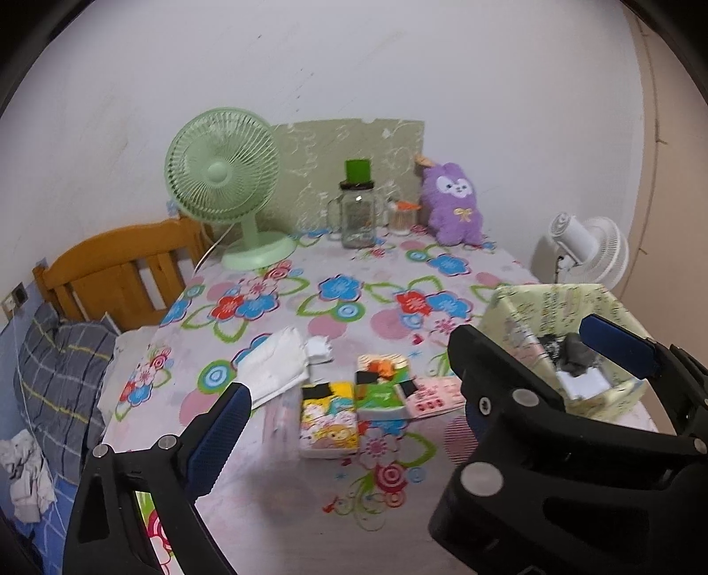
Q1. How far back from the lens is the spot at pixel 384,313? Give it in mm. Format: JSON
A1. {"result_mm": 384}

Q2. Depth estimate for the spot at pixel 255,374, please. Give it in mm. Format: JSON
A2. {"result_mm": 260}

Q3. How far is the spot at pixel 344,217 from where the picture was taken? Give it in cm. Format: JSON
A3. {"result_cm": 53.2}

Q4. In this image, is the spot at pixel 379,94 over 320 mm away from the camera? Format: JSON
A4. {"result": true}

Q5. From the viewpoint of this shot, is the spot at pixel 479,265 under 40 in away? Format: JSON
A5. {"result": true}

